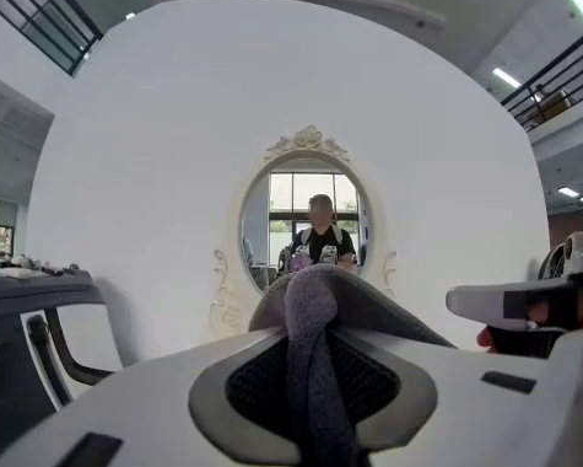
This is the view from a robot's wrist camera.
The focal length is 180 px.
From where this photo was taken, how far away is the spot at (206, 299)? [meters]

0.594 meters.

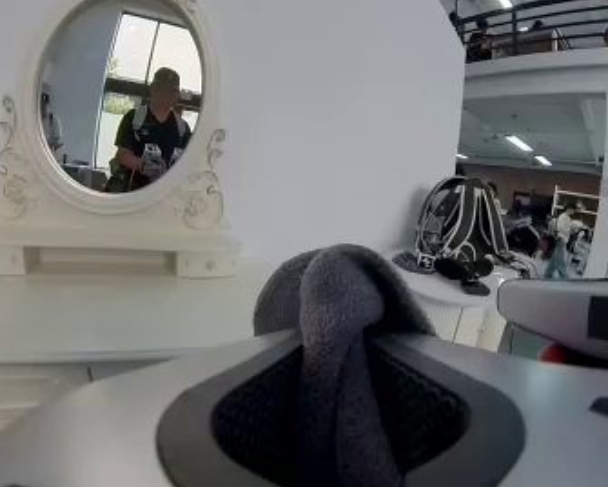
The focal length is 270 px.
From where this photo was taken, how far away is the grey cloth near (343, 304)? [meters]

0.098 meters.

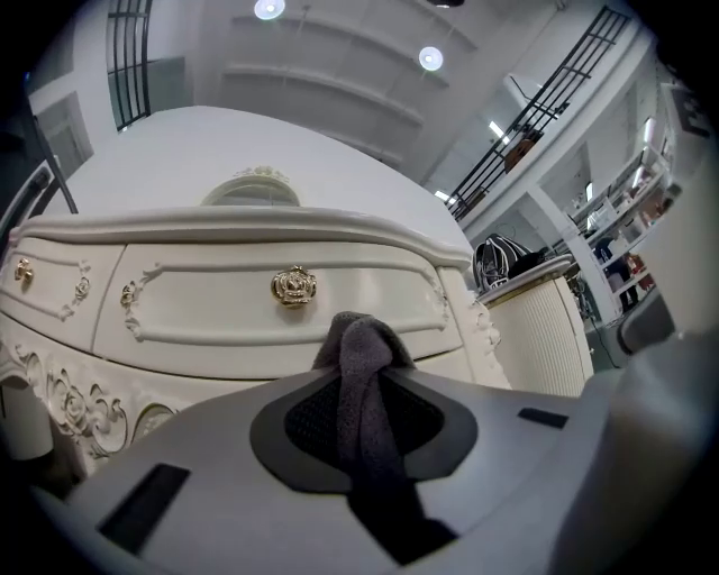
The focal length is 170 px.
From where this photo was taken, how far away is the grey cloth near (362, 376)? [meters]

0.086 meters.

